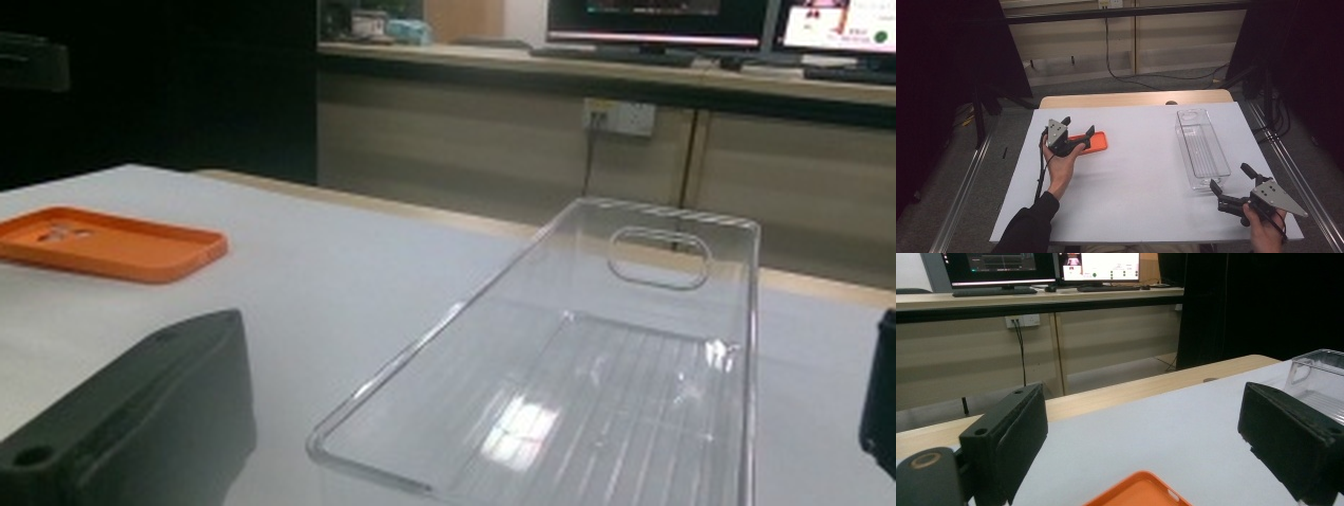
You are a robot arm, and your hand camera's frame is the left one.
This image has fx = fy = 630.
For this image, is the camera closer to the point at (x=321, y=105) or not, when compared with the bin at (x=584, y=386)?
No.

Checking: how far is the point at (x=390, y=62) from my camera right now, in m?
1.619

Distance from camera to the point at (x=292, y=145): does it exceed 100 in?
No.

